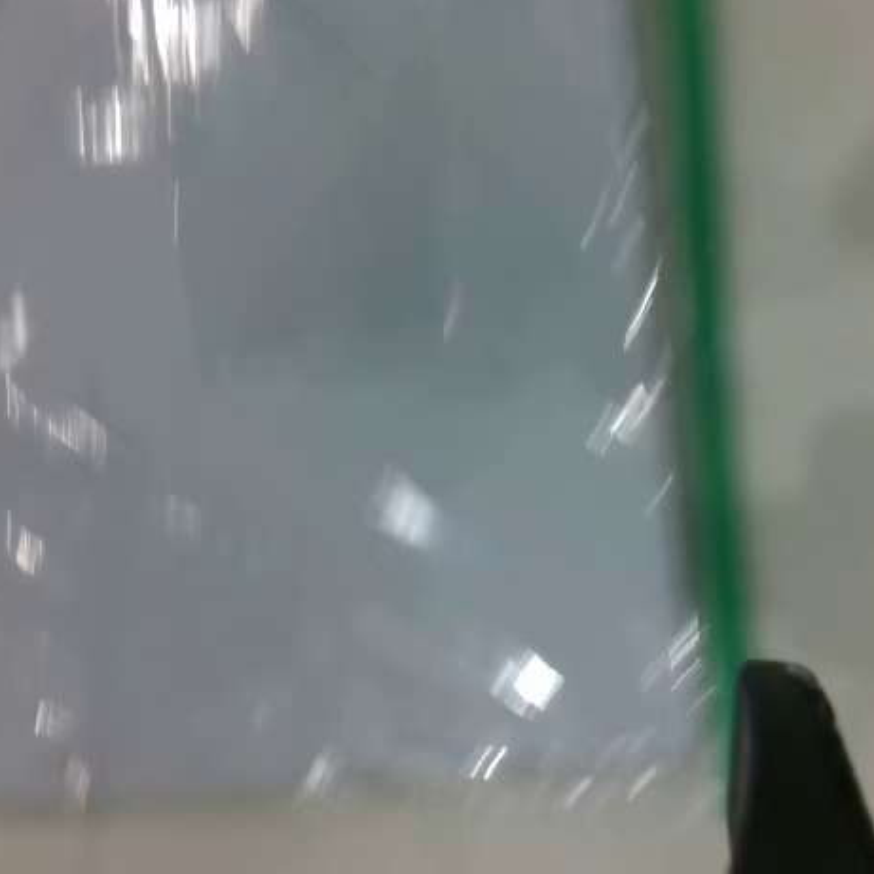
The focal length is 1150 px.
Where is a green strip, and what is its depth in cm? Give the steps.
Location: (700, 296)
Edge pixels: (679, 356), (726, 353)
Apparent size = sqrt((726 - 679)^2 + (356 - 353)^2) = 47 px
True size ≈ 1.0 cm
Depth = focal length * true size / apparent size = 1150 * 1.0 / 47 = 24.5 cm
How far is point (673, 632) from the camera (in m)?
0.271
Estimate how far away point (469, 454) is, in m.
0.273
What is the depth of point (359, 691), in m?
0.291
